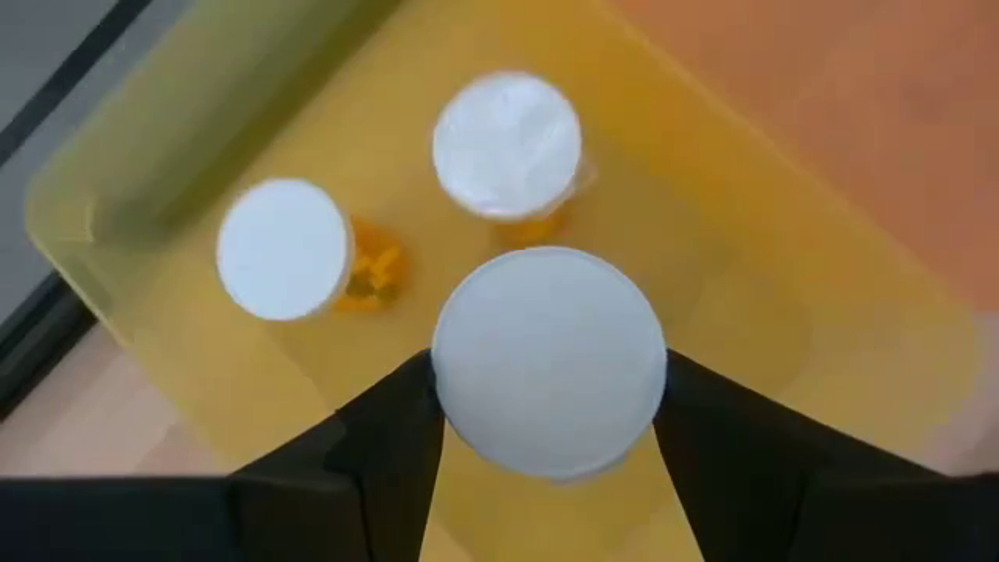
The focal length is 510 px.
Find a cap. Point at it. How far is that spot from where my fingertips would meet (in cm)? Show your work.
Where the fingertips would meet: pixel (550, 374), depth ≈ 11.0 cm
Cap: pixel (550, 344), depth ≈ 9.6 cm
Ahead = object depth - fingertip depth = 9.6 - 11.0 = -1.4 cm
Right of the fingertips ≈ -0.1 cm
Down from the fingertips ≈ -0.8 cm
Distance = √(ahead² + right² + down²) = √((-1.4)² + (-0.1)² + (-0.8)²) = 1.6 cm
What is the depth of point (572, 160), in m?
0.147
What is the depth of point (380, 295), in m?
0.215
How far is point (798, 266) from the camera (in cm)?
19.9
